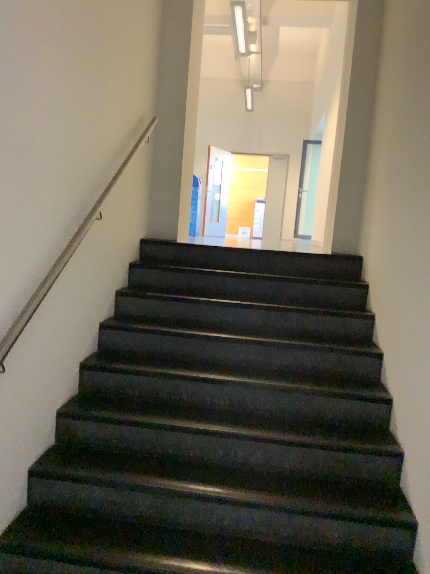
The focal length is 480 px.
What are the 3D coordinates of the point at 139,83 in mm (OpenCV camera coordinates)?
(-513, -1347, 3244)

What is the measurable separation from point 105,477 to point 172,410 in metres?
0.50

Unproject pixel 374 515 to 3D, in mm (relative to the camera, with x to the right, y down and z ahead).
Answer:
(666, 977, 1981)

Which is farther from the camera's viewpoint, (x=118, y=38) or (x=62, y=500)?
(x=118, y=38)

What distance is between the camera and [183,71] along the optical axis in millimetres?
3764

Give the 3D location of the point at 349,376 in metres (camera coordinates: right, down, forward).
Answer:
(0.75, 0.53, 2.64)

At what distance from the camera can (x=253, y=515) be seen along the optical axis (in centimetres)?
200

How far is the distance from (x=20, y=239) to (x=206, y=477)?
4.32ft

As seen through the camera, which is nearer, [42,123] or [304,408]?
[42,123]

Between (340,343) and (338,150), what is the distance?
1.74m

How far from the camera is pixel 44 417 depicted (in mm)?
2191

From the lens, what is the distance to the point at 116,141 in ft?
9.43

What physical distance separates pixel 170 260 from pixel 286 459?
1763mm

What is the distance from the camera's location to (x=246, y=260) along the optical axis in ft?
11.4

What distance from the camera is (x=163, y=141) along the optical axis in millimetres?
3834

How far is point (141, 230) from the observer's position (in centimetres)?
363

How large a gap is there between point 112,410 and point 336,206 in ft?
8.16

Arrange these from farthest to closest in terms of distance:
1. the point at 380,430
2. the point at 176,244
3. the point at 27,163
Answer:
the point at 176,244 > the point at 380,430 > the point at 27,163

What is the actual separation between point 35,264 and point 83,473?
3.11 ft

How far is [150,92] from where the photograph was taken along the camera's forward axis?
358cm

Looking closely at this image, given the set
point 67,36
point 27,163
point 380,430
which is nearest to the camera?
point 27,163

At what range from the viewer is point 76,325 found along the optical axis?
2480mm

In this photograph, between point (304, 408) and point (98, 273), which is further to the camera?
point (98, 273)
